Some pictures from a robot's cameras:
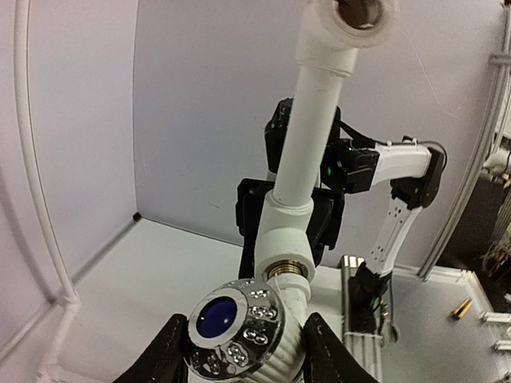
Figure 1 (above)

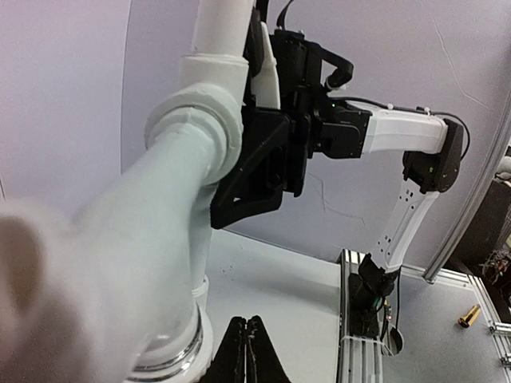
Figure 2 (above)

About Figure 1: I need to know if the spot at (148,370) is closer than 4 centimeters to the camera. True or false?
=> false
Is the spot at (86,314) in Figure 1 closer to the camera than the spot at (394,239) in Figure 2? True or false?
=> false
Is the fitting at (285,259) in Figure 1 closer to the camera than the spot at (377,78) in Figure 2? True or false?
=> true
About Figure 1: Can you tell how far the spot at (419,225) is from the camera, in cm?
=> approx. 72.6 centimeters
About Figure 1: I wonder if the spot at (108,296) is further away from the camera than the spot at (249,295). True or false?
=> true
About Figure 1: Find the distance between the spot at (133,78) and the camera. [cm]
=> approx. 74.4 centimeters
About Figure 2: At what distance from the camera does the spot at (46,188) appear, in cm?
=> approx. 53.8 centimeters
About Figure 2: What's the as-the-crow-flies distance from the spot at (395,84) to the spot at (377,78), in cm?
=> approx. 4.7 centimeters
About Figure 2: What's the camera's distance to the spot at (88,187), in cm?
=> approx. 70.1 centimeters
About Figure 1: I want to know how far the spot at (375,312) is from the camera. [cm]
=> approx. 62.6 centimeters
